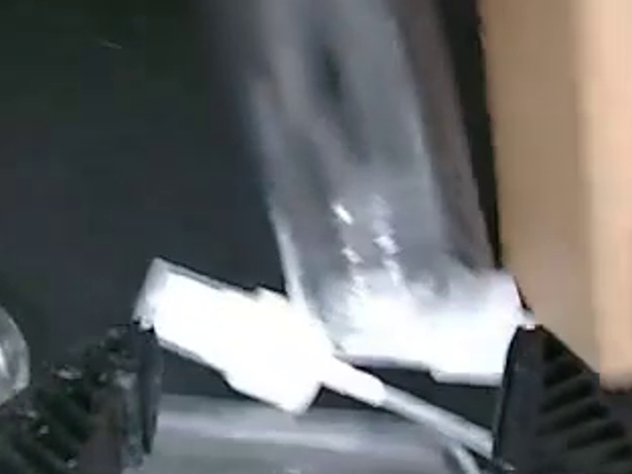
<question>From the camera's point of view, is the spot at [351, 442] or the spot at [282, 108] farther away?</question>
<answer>spot at [351, 442]</answer>
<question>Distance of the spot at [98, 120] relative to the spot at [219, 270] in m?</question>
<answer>0.044</answer>
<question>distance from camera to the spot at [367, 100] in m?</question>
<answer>0.192</answer>
